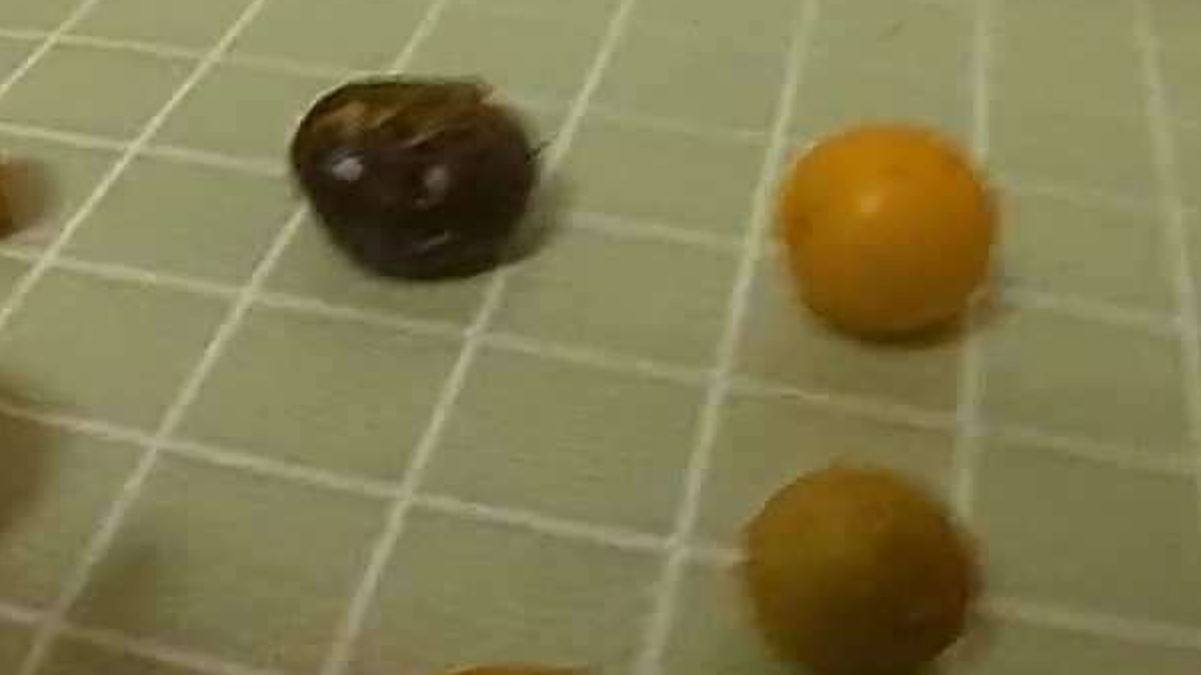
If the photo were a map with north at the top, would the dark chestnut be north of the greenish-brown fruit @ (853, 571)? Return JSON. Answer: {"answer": "yes"}
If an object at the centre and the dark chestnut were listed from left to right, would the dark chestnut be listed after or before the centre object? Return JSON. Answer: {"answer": "before"}
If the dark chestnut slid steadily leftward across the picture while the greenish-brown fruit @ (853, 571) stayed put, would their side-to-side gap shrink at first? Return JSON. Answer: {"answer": "no"}
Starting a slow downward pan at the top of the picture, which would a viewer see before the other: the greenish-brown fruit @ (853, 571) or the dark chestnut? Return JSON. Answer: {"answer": "the dark chestnut"}
